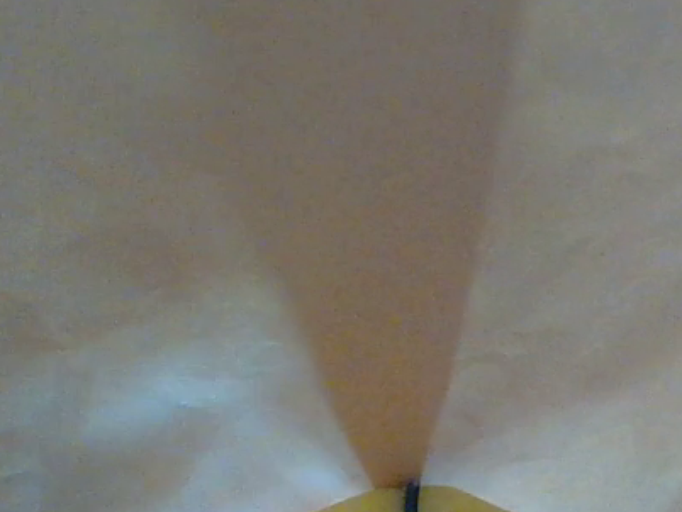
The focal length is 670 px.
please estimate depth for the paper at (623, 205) Around 7.1 cm.
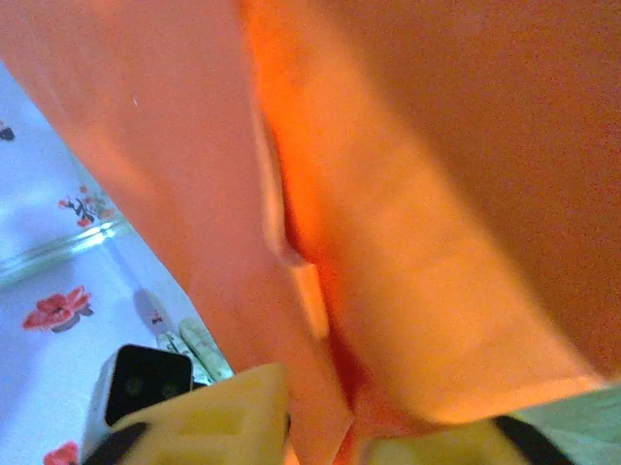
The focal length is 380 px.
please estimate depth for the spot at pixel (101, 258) Around 79.5 cm.
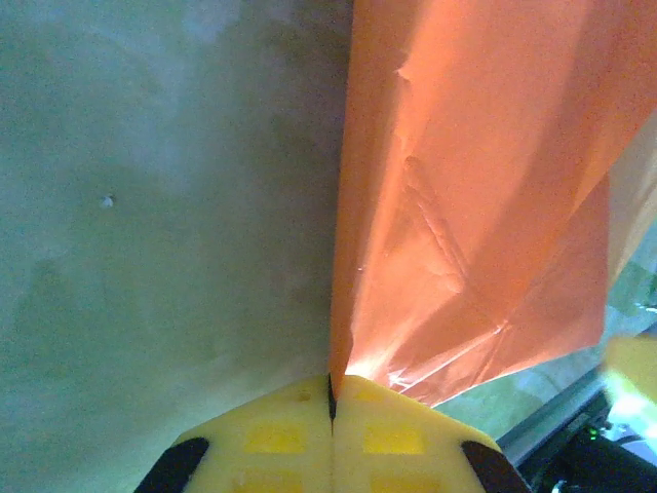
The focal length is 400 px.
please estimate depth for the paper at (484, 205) Around 14.1 cm.
